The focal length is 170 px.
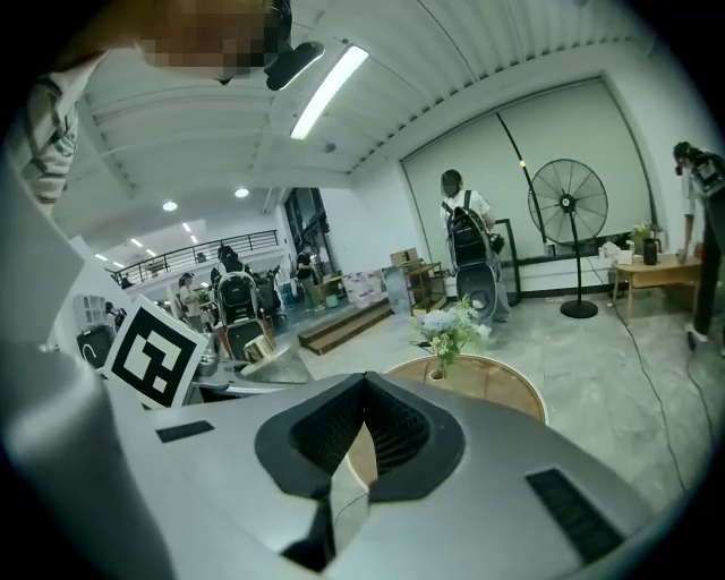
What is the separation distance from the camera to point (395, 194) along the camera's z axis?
2714 millimetres

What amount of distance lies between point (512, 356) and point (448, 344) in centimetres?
117.6

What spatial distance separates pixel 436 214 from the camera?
2.520m

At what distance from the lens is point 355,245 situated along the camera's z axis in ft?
12.602

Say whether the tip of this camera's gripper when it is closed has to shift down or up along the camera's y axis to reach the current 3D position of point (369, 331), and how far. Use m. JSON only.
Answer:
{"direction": "down", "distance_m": 0.537}

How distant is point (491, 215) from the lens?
1.162 meters

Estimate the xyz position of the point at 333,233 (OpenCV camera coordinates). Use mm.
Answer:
(-792, -1445, 4293)

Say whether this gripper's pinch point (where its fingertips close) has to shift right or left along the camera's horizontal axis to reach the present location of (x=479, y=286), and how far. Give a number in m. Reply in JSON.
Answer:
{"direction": "right", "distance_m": 0.933}

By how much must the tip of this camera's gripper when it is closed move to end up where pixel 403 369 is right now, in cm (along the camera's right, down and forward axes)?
(17.6, 28.9, 57.5)

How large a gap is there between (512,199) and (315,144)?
9.331ft

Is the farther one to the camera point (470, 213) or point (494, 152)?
point (494, 152)

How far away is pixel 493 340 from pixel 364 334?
154.5 centimetres

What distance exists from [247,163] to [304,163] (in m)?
0.911

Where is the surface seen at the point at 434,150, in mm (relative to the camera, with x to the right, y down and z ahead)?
(1106, -2202, 2155)

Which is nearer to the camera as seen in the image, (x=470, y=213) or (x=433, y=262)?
(x=470, y=213)

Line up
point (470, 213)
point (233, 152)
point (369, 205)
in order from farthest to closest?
point (369, 205) > point (233, 152) > point (470, 213)

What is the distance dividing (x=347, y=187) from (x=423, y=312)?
291.2cm

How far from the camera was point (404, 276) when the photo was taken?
7.715 ft

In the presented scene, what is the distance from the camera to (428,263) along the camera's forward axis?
9.143 ft

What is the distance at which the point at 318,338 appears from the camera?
2.336 m

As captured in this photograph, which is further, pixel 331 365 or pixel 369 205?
pixel 369 205

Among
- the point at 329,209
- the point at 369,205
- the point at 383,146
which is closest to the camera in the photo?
the point at 383,146

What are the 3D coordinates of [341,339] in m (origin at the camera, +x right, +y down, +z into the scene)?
(-0.300, 0.660, 2.217)

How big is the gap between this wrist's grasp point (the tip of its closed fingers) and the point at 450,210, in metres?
1.577

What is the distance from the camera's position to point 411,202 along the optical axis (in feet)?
8.715

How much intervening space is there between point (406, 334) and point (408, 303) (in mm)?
671

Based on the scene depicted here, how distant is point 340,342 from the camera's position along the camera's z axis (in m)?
2.192
